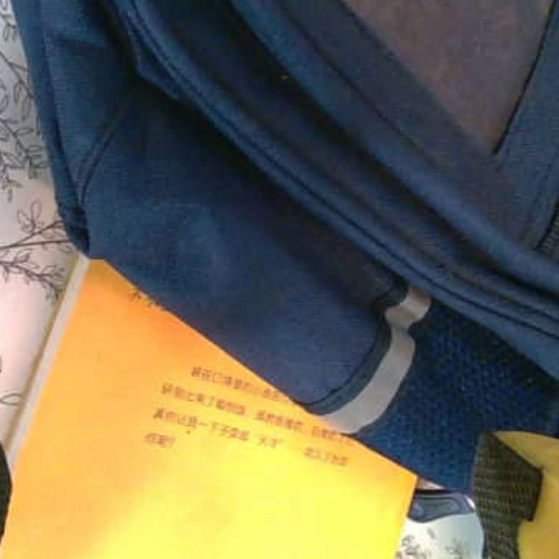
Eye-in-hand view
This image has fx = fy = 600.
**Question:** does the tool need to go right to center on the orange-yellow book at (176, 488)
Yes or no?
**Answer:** No

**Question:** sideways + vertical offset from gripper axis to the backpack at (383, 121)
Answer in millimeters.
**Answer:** In the gripper frame, pointing the fingers straight at the backpack at (383, 121) calls for a shift of 32 millimeters right and 37 millimeters up.

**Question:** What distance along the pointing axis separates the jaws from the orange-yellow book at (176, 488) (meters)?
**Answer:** Around 0.057 meters forward.

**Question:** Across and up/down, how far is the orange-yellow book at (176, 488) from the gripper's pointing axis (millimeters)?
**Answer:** The gripper should go 18 millimeters left and 70 millimeters down.

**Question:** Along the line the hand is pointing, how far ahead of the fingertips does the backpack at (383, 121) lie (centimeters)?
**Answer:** Roughly 6.4 centimeters.

